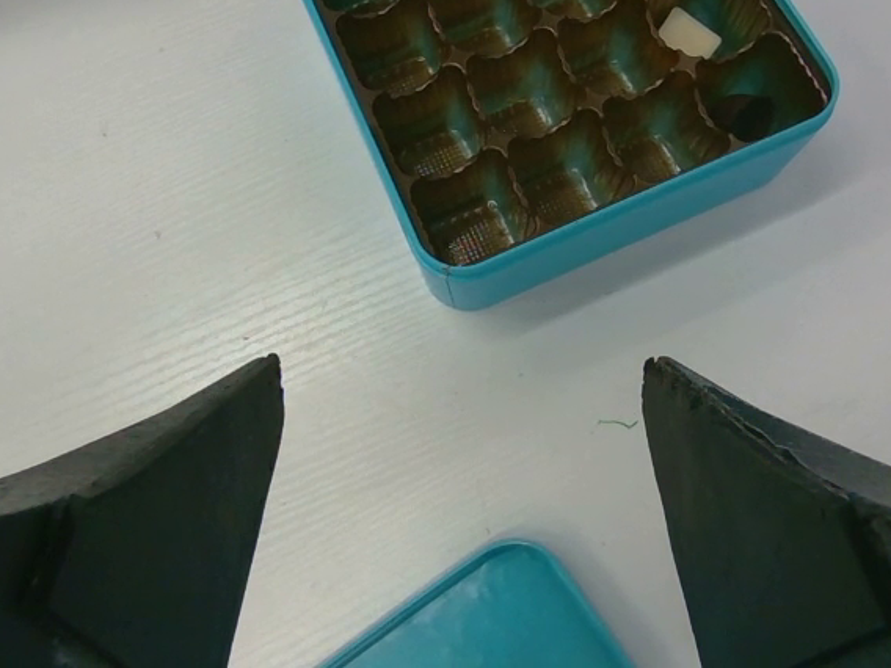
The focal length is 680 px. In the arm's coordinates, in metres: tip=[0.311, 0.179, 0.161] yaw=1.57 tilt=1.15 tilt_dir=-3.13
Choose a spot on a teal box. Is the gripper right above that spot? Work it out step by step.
Teal box: pixel (570, 127)
Where the gripper would land: (473, 424)
Gap right in the picture ≈ 0.042 m
Gap up in the picture ≈ 0.120 m
Picture right, in the arm's axes = (cos(yaw), sin(yaw)) = (cos(1.57), sin(1.57)) = (0.001, 1.000)
Picture up, in the arm's axes = (-sin(yaw), cos(yaw)) = (-1.000, 0.001)
Move = gap right × picture right + gap up × picture up = 0.042 × (0.001, 1.000) + 0.120 × (-1.000, 0.001) = (-0.120, 0.042) m
Goal = tip + move = (0.311, 0.179) + (-0.120, 0.042) = (0.191, 0.221) m
Length of the move = √((-0.120)² + 0.042²) = 0.127 m
Lined up (within 0.02 m)? 0.127 ≥ 0.02, so no
